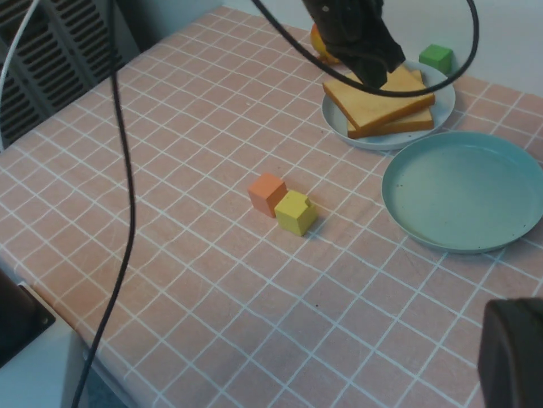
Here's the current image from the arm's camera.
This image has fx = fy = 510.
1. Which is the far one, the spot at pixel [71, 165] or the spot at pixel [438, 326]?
spot at pixel [71, 165]
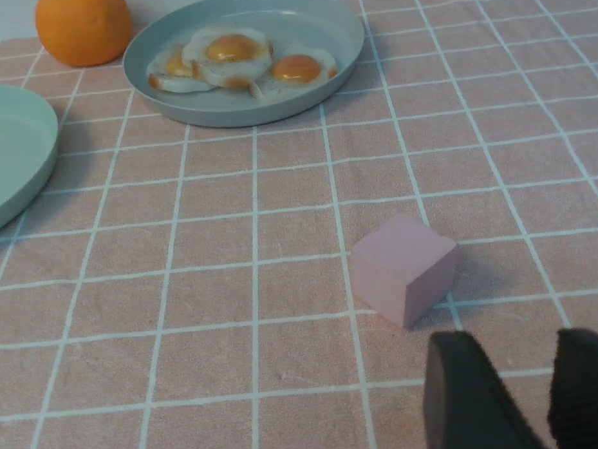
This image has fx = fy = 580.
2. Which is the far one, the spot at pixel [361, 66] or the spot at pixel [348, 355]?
spot at pixel [361, 66]
